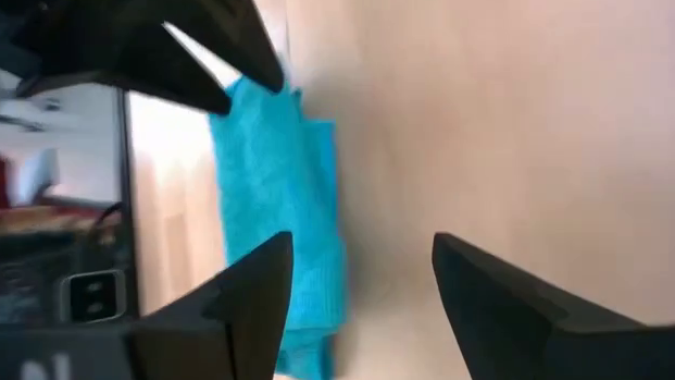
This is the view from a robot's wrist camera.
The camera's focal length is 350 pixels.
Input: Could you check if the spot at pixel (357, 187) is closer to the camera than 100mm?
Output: nope
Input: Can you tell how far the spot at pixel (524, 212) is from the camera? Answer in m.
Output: 0.129m or so.
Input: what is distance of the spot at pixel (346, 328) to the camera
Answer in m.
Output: Its depth is about 0.182m.
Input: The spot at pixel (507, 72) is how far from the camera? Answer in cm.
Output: Its depth is about 13.4cm.
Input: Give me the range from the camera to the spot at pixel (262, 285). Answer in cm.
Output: Looks like 7.3cm.
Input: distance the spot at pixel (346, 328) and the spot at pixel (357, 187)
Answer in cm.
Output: I get 7.3cm.
